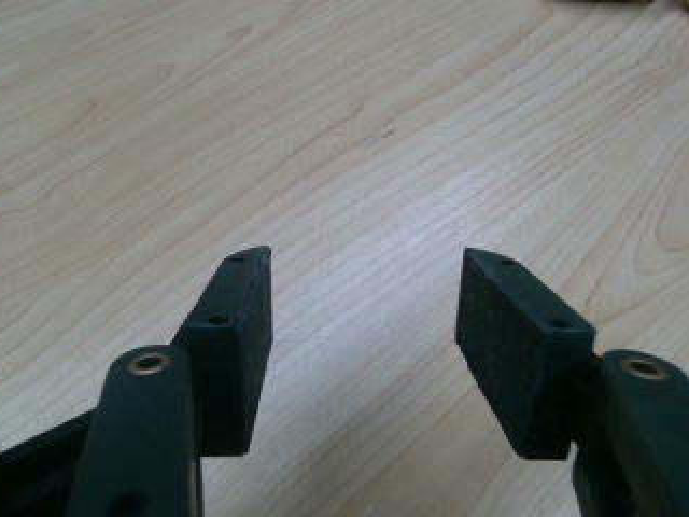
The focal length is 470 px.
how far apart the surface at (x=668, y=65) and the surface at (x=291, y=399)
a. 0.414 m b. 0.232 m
b
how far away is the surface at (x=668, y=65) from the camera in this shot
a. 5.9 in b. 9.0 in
b
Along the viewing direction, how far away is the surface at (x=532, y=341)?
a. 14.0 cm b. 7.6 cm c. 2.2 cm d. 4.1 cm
b
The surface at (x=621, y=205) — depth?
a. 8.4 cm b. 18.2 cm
b
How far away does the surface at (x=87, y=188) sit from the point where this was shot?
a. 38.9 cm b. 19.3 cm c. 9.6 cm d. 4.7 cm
b
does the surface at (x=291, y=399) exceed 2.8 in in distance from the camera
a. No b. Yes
b
